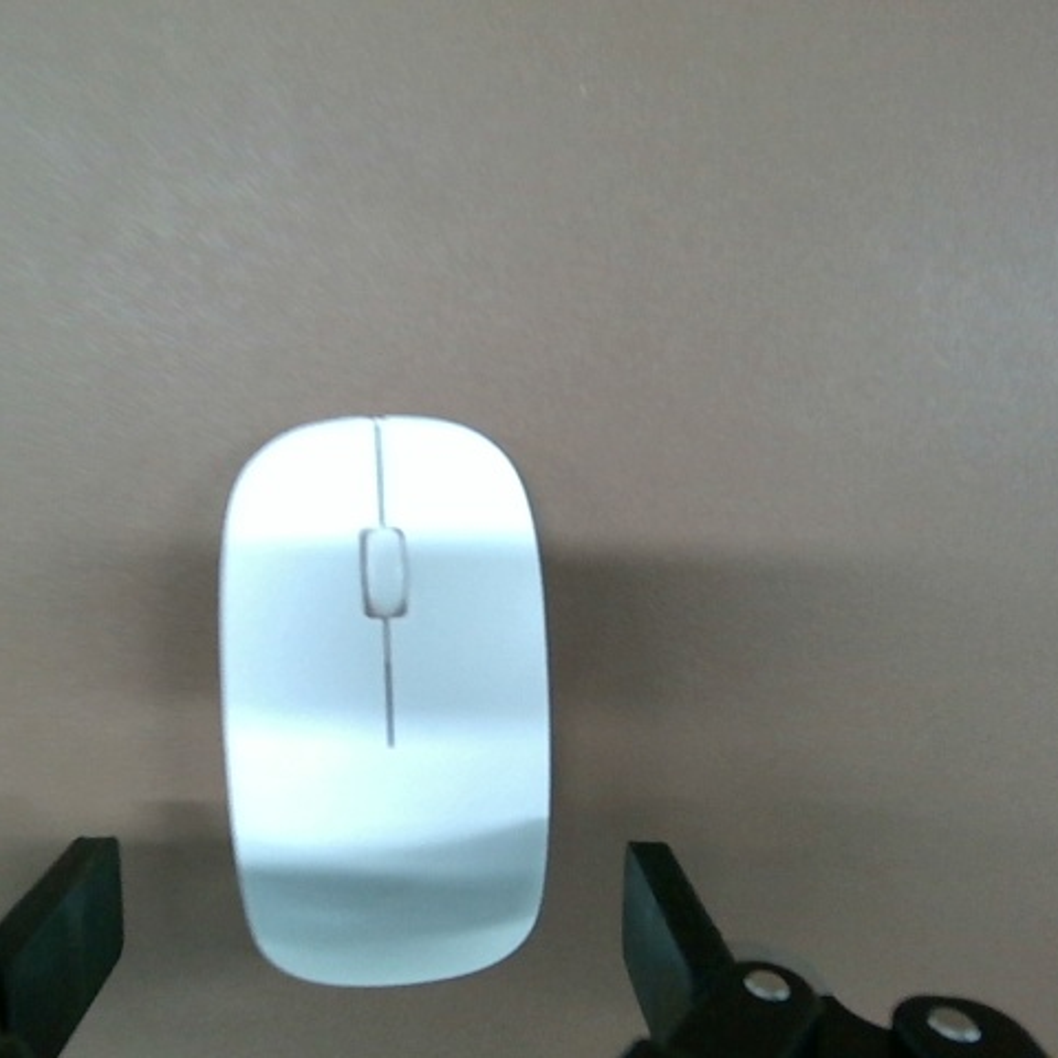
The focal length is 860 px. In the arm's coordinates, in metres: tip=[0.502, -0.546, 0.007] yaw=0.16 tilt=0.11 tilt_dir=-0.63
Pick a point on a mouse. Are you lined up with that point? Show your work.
Mouse: at (384, 640)
Going straight down, the gripper lands at: (374, 861)
Offset right in the picture ≈ 0.003 m
Offset up in the picture ≈ 0.047 m
Picture right, in the arm's axes = (cos(yaw), sin(yaw)) = (cos(0.16), sin(0.16)) = (0.987, 0.159)
Picture up, in the arm's axes = (-sin(yaw), cos(yaw)) = (-0.159, 0.987)
Move = offset right · picture right + offset up · picture up = 0.003 · (0.987, 0.159) + 0.047 · (-0.159, 0.987) = (-0.005, 0.047) m
New position = tip + move = (0.502, -0.546) + (-0.005, 0.047) = (0.497, -0.499) m
Length of the move = √((-0.005)² + 0.047²) = 0.047 m
Lined up (within 0.02 m)? 0.047 ≥ 0.02, so no
